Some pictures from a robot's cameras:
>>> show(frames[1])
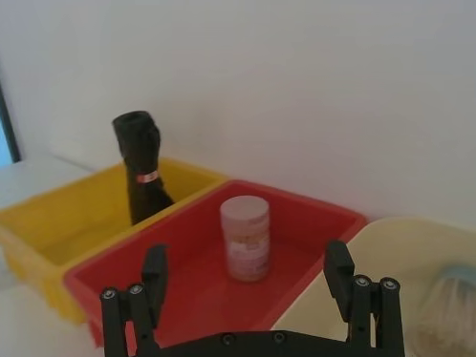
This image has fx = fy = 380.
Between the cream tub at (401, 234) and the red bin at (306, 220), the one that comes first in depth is the cream tub.
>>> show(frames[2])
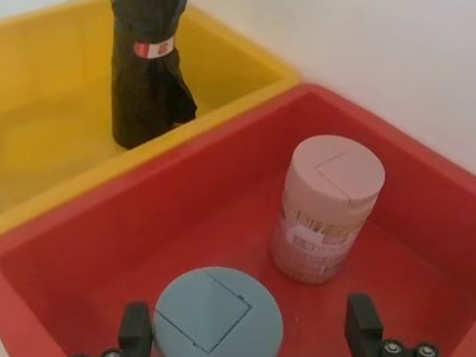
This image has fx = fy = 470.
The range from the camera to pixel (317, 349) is 0.25 metres.
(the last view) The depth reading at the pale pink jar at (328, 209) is 0.23 metres.
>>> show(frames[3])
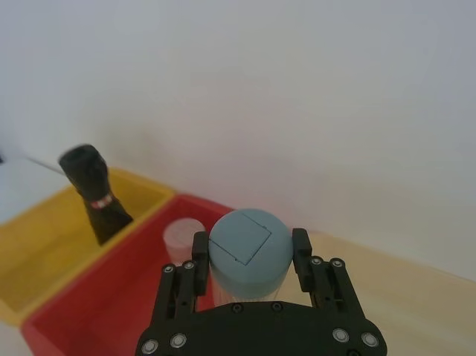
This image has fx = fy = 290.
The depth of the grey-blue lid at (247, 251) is 0.16 metres.
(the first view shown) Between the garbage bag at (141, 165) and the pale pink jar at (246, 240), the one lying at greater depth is the garbage bag.
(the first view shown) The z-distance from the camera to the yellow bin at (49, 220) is 0.47 metres.
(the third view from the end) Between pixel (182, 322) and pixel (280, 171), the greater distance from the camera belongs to pixel (280, 171).
